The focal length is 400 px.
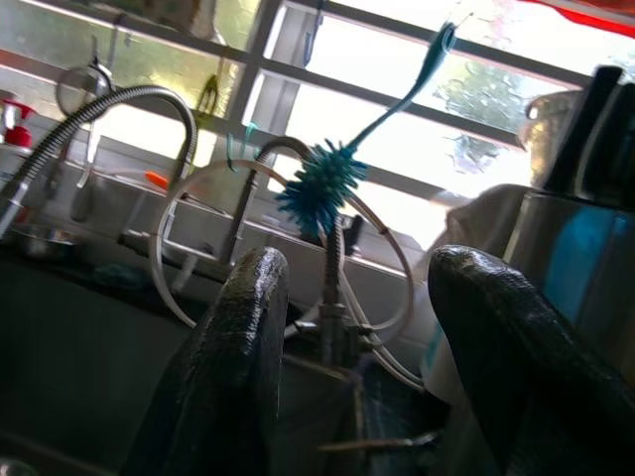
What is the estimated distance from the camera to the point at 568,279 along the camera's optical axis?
10.01 inches

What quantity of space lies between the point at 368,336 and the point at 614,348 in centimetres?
19.1

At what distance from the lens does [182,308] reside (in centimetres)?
49.1

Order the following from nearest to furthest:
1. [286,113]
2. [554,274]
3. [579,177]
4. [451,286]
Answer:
[451,286] < [554,274] < [579,177] < [286,113]

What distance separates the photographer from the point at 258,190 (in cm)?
54.2

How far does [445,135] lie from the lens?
55.8 centimetres

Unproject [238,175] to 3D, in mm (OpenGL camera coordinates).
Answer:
(-106, 80, -533)

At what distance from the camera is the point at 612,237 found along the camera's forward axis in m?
0.25

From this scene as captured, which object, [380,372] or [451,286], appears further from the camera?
[380,372]

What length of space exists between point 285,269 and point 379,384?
409mm

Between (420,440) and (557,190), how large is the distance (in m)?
0.24

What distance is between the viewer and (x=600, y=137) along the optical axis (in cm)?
31.1

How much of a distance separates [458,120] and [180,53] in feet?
1.40

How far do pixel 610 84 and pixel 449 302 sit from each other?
0.912 ft

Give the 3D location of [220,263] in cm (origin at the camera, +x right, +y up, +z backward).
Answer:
(-12.3, -3.8, -50.2)

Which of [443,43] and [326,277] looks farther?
[443,43]

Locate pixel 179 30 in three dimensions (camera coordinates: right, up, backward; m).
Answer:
(-0.208, 0.307, -0.589)

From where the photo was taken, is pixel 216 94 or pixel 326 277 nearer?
pixel 326 277

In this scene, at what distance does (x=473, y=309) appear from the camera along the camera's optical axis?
7.7 centimetres

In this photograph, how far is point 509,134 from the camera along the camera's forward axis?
0.53 meters

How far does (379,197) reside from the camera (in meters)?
0.58

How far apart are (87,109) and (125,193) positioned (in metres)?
0.19

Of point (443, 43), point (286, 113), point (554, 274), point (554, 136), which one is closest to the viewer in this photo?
point (554, 274)
